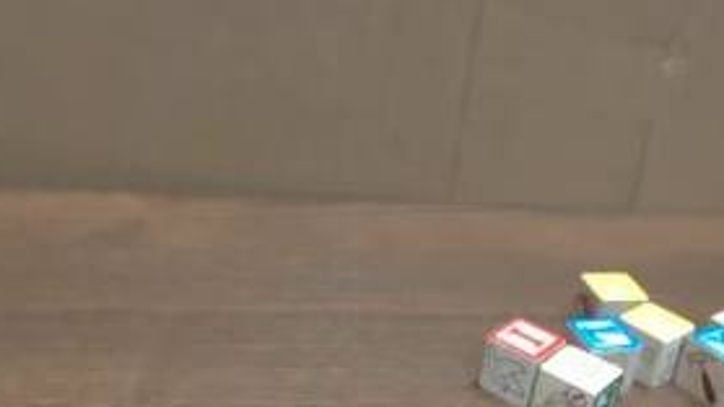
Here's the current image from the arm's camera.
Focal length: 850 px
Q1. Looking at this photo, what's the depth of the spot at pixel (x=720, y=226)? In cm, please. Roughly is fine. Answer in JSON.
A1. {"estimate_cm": 65}

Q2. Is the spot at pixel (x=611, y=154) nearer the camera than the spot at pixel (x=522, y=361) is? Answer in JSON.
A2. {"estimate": false}

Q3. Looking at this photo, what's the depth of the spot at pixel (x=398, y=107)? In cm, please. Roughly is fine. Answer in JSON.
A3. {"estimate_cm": 61}

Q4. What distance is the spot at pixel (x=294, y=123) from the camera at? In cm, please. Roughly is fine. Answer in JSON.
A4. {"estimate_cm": 61}

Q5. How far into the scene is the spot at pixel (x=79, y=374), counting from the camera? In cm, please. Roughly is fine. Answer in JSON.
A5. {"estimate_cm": 40}

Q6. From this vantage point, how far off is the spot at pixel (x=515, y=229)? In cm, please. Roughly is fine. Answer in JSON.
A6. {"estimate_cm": 61}

